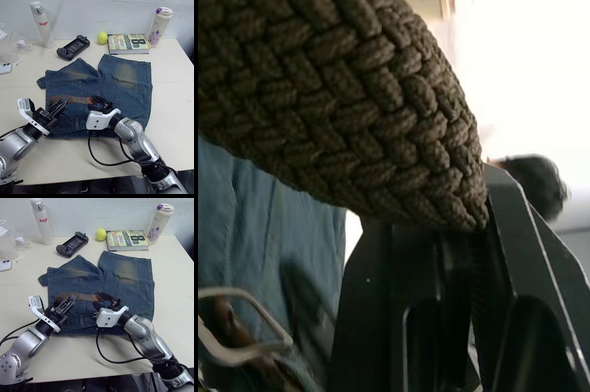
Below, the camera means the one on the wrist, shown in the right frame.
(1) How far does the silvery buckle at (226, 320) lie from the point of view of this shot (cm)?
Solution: 19.8 centimetres or so.
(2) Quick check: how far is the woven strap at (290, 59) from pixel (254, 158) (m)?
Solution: Best guess: 0.016 metres.
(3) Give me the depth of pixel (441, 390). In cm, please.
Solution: The depth is 6.8 centimetres.
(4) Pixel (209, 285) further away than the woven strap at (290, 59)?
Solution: Yes
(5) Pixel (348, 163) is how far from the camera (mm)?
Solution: Somewhere near 62 millimetres.
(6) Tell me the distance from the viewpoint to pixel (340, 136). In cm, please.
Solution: Around 6.2 centimetres.
